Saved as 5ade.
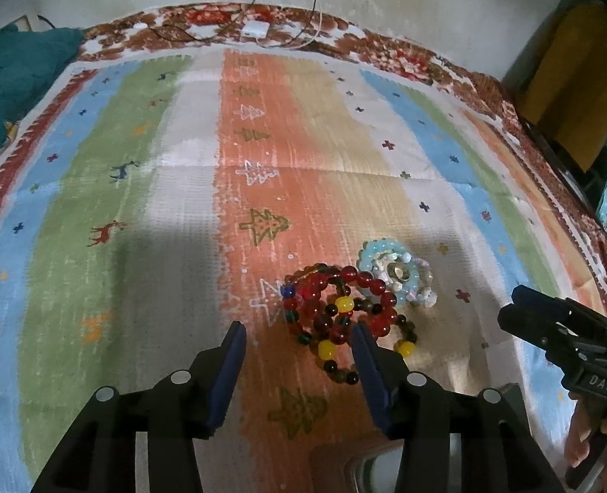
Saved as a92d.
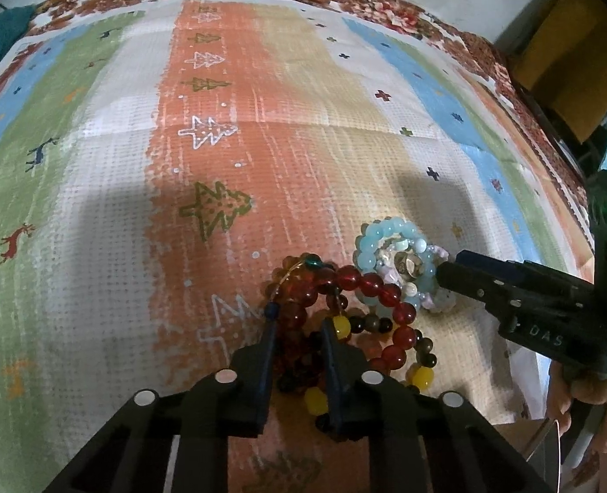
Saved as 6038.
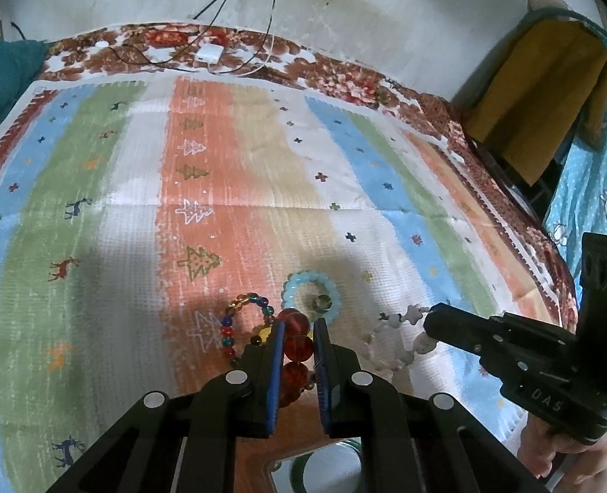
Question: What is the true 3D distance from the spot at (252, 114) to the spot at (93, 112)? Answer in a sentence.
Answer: The spot at (252, 114) and the spot at (93, 112) are 308 mm apart.

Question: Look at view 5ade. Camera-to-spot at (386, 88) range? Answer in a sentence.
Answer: Along the camera's viewing axis, the spot at (386, 88) is 525 mm out.

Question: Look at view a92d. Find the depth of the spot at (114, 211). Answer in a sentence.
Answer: The spot at (114, 211) is at a depth of 126 mm.

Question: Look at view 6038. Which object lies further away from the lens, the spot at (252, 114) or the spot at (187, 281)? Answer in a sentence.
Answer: In terms of distance to the camera, between the spot at (252, 114) and the spot at (187, 281) the larger belongs to the spot at (252, 114).

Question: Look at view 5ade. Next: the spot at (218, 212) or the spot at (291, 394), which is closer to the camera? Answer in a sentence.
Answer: In the comparison between the spot at (218, 212) and the spot at (291, 394), the closer to the camera is the spot at (291, 394).

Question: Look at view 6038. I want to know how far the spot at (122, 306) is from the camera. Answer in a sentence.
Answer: The z-distance from the camera to the spot at (122, 306) is 187 mm.

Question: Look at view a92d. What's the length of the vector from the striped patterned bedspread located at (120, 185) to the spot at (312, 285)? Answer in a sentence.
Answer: The direct distance between the striped patterned bedspread located at (120, 185) and the spot at (312, 285) works out to 131 mm.

